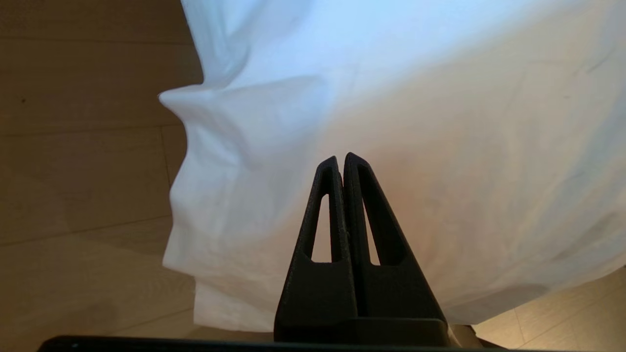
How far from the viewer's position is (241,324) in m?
0.34

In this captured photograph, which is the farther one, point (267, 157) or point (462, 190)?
point (462, 190)

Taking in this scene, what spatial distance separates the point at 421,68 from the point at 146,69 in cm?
69.5

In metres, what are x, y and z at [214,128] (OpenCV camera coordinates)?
(-0.070, -0.035, 0.220)

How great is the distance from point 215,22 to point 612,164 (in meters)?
0.34

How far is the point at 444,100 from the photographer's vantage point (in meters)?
0.21

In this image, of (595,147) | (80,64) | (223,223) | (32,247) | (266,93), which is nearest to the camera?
(266,93)

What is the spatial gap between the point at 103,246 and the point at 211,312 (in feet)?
1.35

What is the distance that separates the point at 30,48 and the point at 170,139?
0.31 meters

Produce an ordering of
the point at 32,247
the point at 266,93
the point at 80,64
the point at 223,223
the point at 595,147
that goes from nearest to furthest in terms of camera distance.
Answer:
the point at 266,93
the point at 223,223
the point at 595,147
the point at 32,247
the point at 80,64

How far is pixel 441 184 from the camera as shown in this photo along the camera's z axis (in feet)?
0.76

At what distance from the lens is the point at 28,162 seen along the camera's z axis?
1.927 feet

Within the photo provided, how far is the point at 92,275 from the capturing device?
594mm

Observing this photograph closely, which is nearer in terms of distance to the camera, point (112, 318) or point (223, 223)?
point (223, 223)

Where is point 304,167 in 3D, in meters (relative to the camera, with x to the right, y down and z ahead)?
(-0.007, -0.007, 0.196)

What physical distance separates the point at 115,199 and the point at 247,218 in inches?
21.76

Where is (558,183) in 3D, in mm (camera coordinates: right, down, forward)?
(202, 3, 262)

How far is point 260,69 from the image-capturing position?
188mm

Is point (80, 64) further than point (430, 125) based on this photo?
Yes

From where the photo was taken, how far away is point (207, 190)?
0.742 feet

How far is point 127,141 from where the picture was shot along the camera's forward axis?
0.66 meters

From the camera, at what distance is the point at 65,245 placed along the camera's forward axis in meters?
0.58
